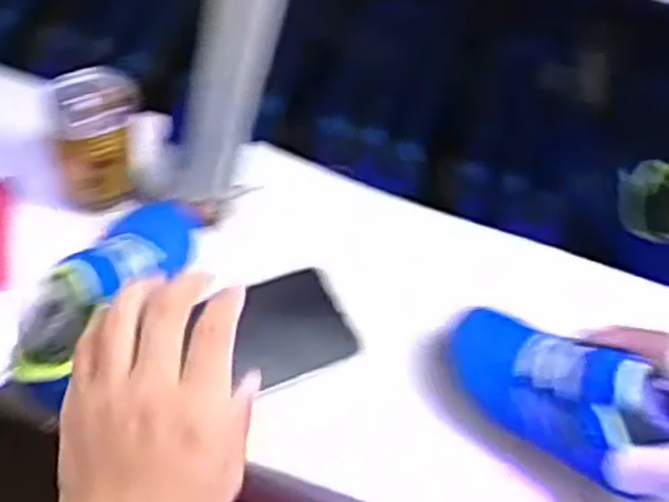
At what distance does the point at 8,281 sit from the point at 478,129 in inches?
19.01

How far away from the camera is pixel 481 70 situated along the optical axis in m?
0.875

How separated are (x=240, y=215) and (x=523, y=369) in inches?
9.07

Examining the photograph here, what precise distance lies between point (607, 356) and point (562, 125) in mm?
325

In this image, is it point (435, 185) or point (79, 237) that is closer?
point (79, 237)

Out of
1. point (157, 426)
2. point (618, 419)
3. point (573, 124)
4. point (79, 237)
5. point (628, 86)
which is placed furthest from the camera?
point (628, 86)

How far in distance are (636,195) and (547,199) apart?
0.231 ft

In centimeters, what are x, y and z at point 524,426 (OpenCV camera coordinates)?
(11.8, 11.4, 56.8)

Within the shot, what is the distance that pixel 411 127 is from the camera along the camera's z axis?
858 millimetres

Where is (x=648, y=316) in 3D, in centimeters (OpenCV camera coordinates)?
(23.9, 5.2, 70.9)

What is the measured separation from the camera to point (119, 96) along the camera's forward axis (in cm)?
55.7

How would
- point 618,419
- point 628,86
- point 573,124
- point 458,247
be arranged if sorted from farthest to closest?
point 628,86 > point 573,124 > point 458,247 > point 618,419

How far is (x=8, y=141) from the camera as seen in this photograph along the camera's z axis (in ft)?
2.099

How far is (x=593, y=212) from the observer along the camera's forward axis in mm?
777

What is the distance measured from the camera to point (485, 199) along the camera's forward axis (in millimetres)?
819

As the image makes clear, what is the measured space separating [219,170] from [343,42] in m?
0.440

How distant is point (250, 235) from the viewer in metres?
0.641

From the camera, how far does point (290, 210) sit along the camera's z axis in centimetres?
65.4

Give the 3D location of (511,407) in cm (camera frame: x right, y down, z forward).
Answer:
(11.1, 10.2, 57.1)

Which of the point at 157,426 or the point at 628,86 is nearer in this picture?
the point at 157,426

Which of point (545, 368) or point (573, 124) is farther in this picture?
point (573, 124)

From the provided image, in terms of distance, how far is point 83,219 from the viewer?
59.5 cm

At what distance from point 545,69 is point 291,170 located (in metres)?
0.325
